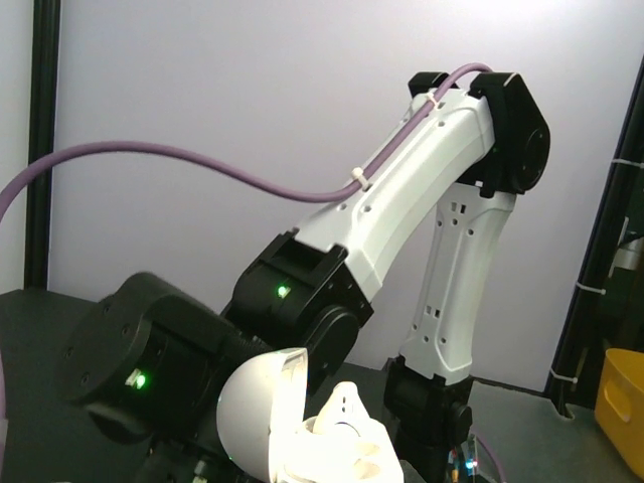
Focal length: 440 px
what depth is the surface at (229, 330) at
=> 238 millimetres
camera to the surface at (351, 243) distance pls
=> 278 millimetres
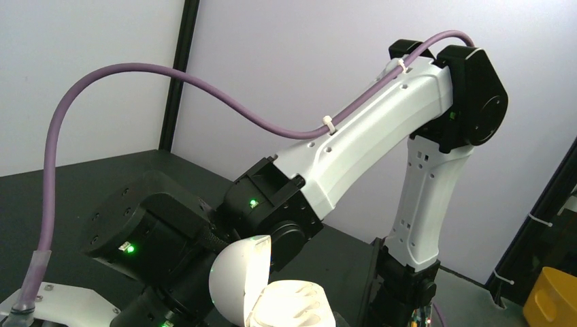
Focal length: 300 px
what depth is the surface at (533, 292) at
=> 625 millimetres
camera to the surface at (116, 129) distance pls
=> 795 millimetres
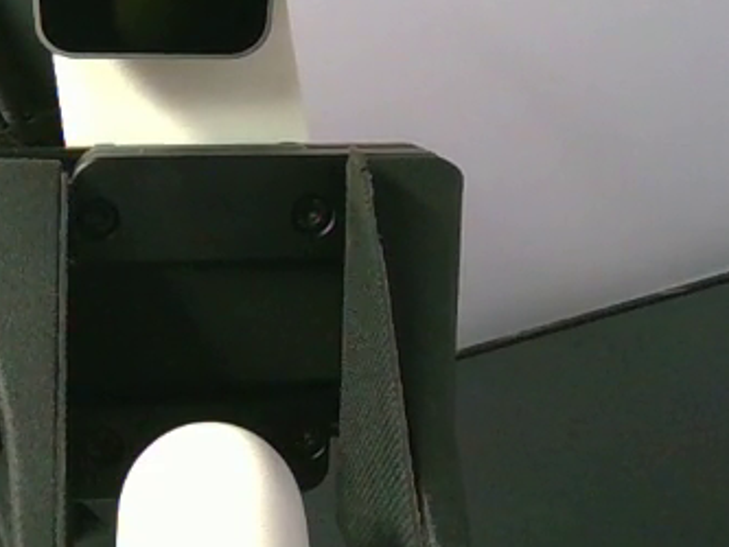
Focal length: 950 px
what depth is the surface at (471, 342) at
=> 856 millimetres
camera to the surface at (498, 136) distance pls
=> 770 millimetres
